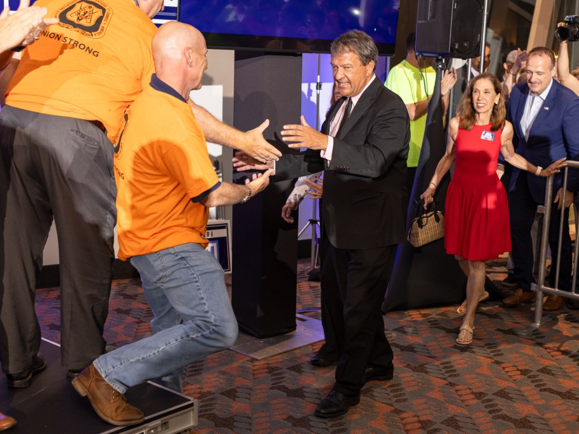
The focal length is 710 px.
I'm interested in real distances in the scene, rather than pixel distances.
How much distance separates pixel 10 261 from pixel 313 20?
94.8 inches

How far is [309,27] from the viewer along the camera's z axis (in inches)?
171

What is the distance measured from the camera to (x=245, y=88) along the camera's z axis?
4.38 m

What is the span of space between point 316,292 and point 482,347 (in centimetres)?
160

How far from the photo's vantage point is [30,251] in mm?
2880

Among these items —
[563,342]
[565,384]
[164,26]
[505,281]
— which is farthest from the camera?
[505,281]

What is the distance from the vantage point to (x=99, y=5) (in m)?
2.83

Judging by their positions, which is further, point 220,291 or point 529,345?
point 529,345

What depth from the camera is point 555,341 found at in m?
4.67

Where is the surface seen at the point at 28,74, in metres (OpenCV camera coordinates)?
(-1.02, -0.56, 2.76)

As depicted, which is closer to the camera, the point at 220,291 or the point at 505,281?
the point at 220,291

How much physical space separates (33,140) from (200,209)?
70 cm

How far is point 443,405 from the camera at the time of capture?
358 cm

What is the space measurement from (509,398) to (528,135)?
2344mm

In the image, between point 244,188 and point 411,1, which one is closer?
point 244,188

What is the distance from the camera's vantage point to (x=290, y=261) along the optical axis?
454cm

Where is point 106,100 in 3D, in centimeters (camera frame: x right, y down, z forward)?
(-72, -46, 279)

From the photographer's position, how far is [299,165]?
375cm

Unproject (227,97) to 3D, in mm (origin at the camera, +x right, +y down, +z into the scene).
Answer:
(-550, -1069, 6315)

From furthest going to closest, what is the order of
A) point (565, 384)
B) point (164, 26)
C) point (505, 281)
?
point (505, 281), point (565, 384), point (164, 26)

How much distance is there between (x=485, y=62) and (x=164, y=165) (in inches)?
195

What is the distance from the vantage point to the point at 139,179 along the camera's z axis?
8.56ft

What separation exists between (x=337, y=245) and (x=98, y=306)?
117cm
